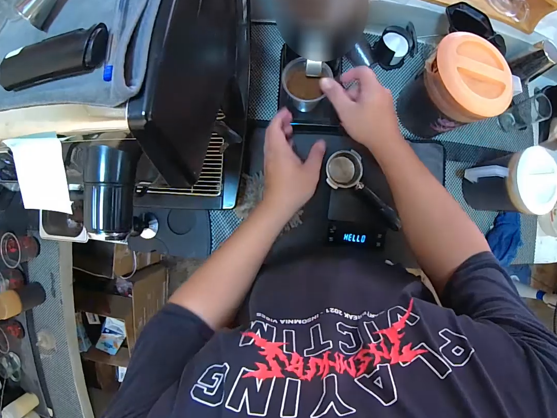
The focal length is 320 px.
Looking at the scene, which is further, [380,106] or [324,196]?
[324,196]

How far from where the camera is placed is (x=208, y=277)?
438 millimetres

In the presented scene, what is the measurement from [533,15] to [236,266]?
2.715ft

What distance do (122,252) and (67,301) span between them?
15.08 inches

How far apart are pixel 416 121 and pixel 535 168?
296 mm

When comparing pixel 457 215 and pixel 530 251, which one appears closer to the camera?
pixel 457 215

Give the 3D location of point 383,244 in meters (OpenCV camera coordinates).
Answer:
(0.221, 0.077, 0.646)

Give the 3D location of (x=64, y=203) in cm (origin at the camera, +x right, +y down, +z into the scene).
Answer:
(-18.1, -0.4, 22.4)

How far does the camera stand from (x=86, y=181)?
22.2 centimetres

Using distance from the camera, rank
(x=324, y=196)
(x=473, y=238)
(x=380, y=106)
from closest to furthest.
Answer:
(x=473, y=238)
(x=380, y=106)
(x=324, y=196)

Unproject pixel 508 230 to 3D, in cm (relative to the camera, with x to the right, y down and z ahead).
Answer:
(55.2, 5.5, 61.9)

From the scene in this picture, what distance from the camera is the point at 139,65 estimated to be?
0.181 m

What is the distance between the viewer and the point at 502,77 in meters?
0.398

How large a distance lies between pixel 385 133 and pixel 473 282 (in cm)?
24.9

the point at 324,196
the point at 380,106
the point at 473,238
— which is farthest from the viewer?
the point at 324,196

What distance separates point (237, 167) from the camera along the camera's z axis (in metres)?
0.557

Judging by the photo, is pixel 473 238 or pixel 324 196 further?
pixel 324 196

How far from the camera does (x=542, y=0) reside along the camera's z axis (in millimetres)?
387

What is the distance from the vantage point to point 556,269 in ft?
4.608

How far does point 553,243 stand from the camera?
2.141 feet

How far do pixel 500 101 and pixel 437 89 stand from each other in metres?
0.116

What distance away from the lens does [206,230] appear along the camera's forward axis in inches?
27.01

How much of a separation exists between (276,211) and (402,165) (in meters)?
0.204
